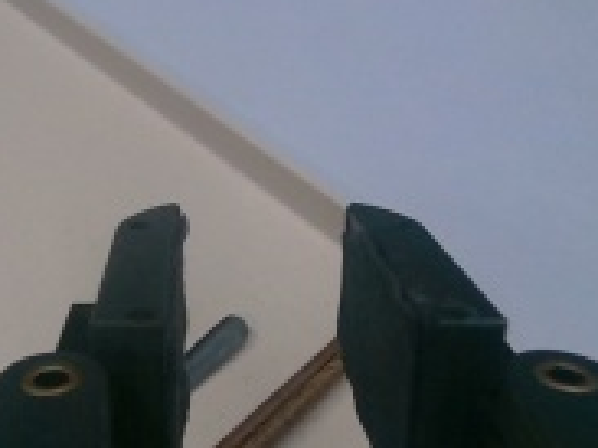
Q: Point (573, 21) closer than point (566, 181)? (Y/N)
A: N
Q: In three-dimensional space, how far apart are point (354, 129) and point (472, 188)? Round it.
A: 5 cm
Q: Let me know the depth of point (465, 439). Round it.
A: 8 cm
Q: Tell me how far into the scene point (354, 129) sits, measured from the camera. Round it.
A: 29 cm
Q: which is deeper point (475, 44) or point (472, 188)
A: point (475, 44)
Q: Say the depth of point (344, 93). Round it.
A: 30 cm
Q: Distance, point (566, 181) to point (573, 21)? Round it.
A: 11 cm
